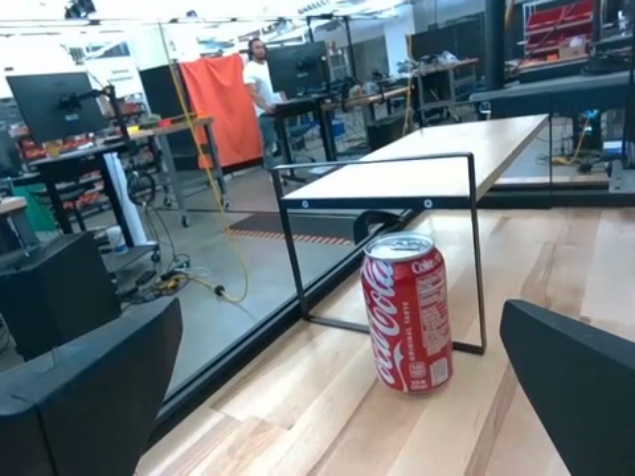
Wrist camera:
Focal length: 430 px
Operator: Determine whether the gripper is lined up with the red cola can to a tolerance of 0.05 m. Reply YES or NO.
Robot: NO
Operator: gripper pushed 0.4 m where it points... still short of the red cola can? Reply YES or NO.
Robot: NO
